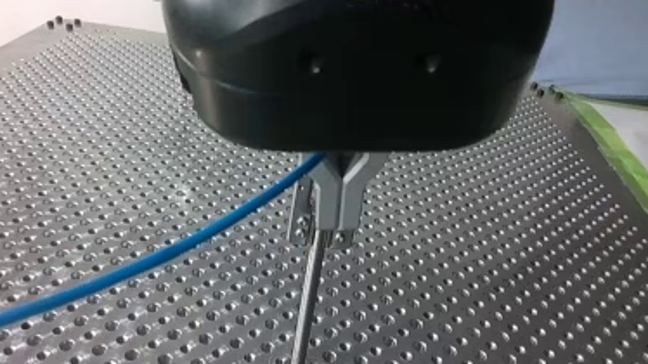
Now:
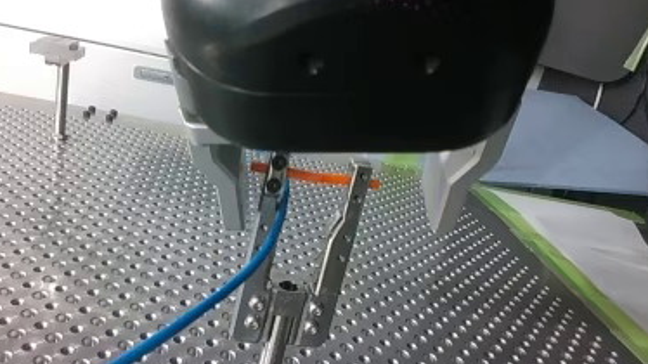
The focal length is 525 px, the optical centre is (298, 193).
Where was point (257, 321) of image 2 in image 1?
[303, 232]
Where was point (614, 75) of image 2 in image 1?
out of view
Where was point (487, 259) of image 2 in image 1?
[563, 177]
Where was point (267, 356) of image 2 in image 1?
[313, 254]
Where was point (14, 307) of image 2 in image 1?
[158, 214]
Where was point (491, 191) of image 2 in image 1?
[590, 105]
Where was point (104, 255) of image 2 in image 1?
[219, 175]
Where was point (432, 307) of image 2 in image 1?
[491, 222]
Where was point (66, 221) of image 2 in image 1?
[190, 146]
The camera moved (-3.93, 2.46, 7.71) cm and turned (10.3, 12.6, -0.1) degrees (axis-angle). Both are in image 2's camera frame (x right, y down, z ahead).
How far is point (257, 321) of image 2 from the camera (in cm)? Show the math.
Match in image 1: (303, 232)
Lens distortion: small
With the camera's turn undone = (303, 232) rotated by (-10.3, -12.6, 0.1) degrees = (184, 332)
Parallax in x = 184 - 257 = -73 px
Pixels from centre = 184 - 298 = -114 px
Depth = (focal length × move right - pixels from centre × move ahead) / parallax = (525 × (-3.93) - (-114) × 7.71) / (-73) = (-2063.25 - (-878.94)) / (-73) = -1184.31 / (-73) = 16.2 cm
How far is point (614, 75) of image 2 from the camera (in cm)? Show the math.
Match in image 1: out of view, so can't triangulate
Depth ≈ 123.1 cm
